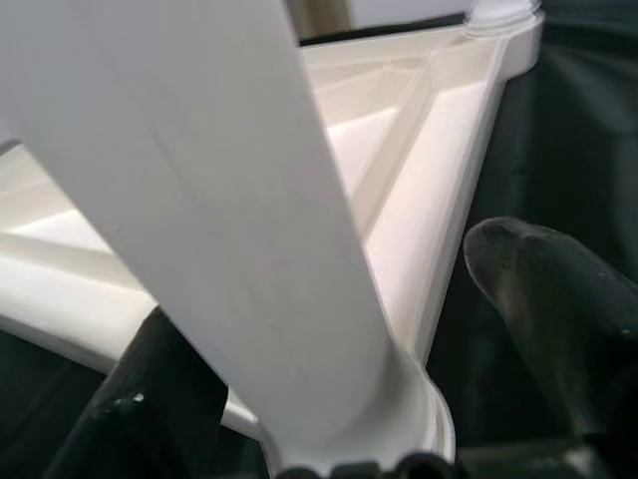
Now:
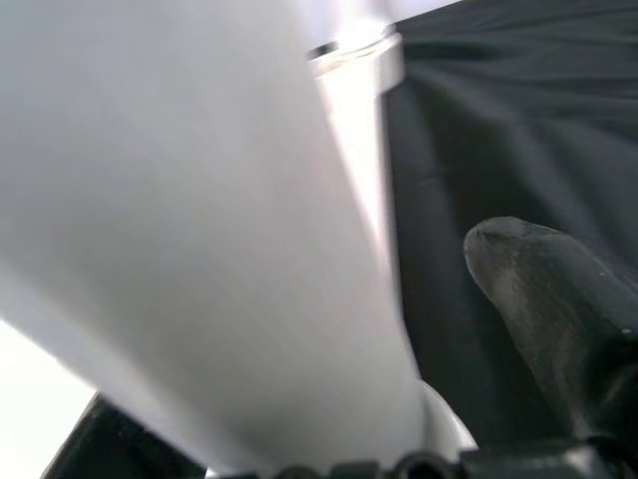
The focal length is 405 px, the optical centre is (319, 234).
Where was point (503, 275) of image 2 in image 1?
on the gripper
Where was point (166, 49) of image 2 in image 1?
out of view
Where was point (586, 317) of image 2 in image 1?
on the gripper
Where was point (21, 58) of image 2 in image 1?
out of view
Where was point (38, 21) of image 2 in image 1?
out of view
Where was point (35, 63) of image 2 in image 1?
out of view
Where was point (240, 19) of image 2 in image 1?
out of view
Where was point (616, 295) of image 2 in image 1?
on the gripper
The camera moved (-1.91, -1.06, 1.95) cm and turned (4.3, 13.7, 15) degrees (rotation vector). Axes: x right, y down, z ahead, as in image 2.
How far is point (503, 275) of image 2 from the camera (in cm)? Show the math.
Match in image 1: it moves with the camera, so can't triangulate
Depth by eye ≈ 8.1 cm
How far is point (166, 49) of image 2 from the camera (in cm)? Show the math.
Match in image 1: out of view, so can't triangulate
Depth by eye ≈ 5.7 cm
